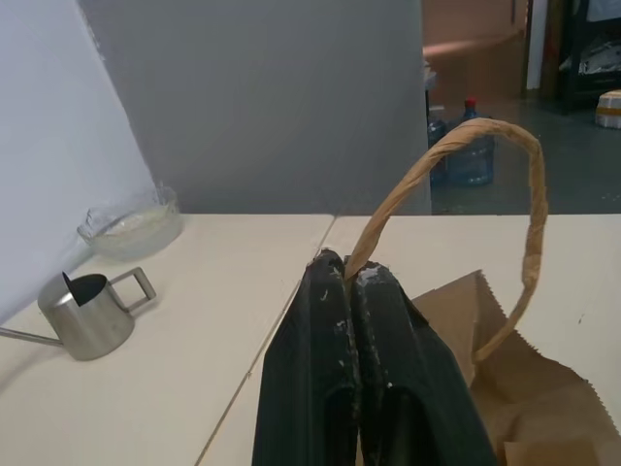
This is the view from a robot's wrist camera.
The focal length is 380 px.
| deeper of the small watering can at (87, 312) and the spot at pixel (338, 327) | The small watering can at (87, 312) |
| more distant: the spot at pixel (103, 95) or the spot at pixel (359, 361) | The spot at pixel (103, 95) |
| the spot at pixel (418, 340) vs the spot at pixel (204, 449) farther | The spot at pixel (204, 449) |
